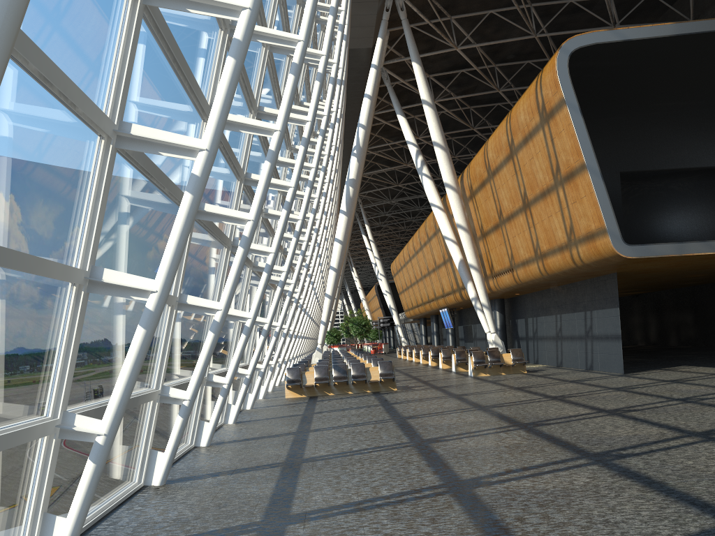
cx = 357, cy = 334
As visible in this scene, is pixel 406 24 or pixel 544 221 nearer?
pixel 544 221

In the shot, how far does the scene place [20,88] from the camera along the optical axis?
3425 mm

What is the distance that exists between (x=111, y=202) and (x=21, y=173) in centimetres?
140

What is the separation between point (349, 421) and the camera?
11860mm

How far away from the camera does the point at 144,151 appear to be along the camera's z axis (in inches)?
183

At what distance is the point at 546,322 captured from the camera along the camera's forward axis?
80.4 ft

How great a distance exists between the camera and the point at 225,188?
910 cm

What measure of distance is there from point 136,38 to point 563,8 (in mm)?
31305

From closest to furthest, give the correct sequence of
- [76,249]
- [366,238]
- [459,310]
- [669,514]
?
1. [76,249]
2. [669,514]
3. [459,310]
4. [366,238]

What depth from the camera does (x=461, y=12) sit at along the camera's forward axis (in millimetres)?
30385

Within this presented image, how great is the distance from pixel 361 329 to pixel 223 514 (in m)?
52.3

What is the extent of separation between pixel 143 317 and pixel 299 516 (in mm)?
2295

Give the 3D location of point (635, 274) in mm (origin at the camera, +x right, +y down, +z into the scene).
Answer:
(8841, -1918, 19608)

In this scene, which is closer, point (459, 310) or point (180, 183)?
point (180, 183)

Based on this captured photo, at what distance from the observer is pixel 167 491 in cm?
691

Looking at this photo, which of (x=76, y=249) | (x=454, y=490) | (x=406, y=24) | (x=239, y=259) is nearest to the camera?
(x=76, y=249)

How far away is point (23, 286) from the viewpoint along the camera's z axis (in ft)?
12.6

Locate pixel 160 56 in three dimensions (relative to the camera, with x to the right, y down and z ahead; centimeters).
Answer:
(-175, -247, 547)

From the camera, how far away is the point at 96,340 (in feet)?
17.1

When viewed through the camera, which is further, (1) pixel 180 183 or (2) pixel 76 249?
(1) pixel 180 183

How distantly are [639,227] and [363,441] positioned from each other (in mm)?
17917

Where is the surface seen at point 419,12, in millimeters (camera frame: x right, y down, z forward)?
(2565, -13399, 25556)

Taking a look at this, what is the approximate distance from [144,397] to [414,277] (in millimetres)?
37843
